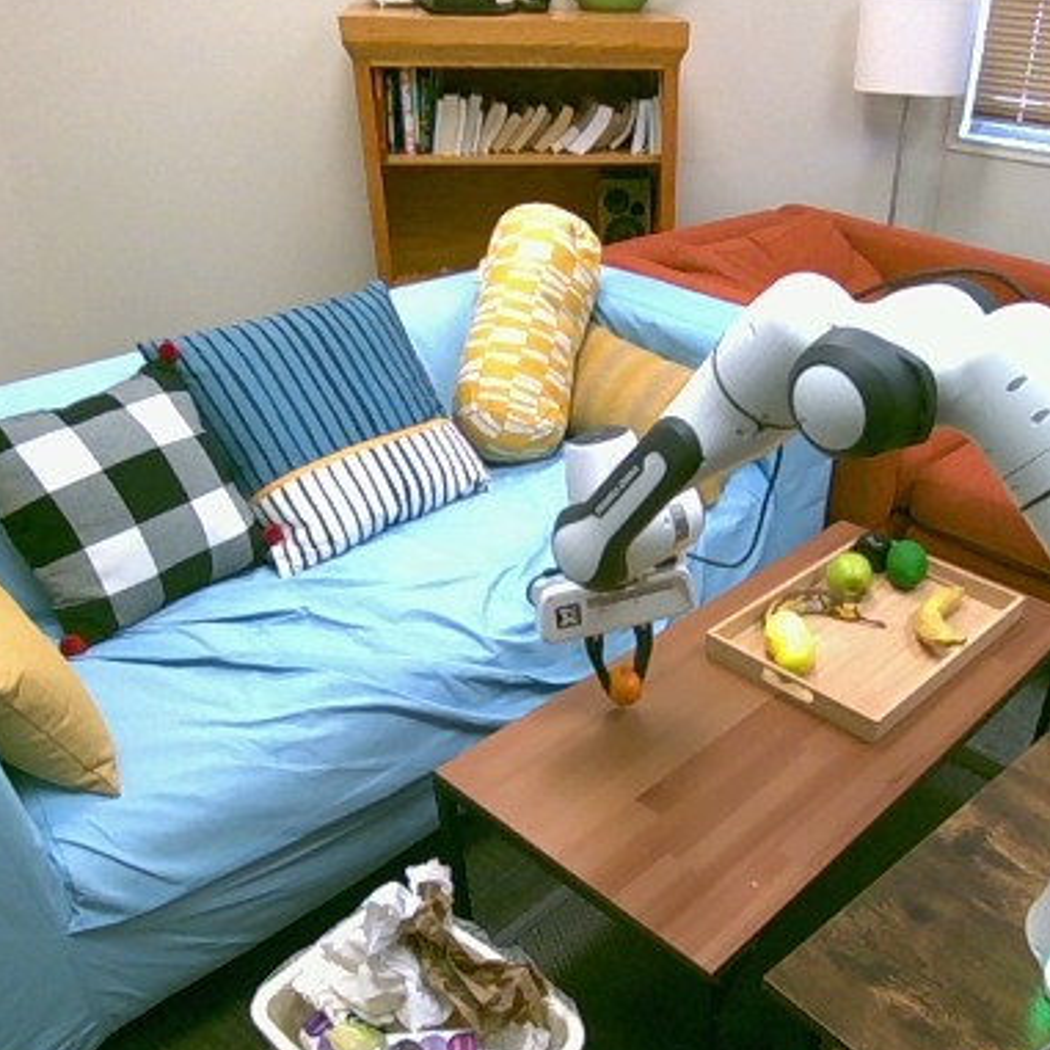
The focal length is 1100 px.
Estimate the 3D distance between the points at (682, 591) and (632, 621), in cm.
7.2
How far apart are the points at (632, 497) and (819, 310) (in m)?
0.265
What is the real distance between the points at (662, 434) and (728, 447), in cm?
6.4
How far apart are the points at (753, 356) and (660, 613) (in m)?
0.464
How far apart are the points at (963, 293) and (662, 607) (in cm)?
58.4
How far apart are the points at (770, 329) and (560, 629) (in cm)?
51.3
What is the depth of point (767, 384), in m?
0.970
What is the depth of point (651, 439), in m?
1.045
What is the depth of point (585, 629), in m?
1.349
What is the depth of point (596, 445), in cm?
121.7
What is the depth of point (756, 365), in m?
0.967
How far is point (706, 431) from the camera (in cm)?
102.0
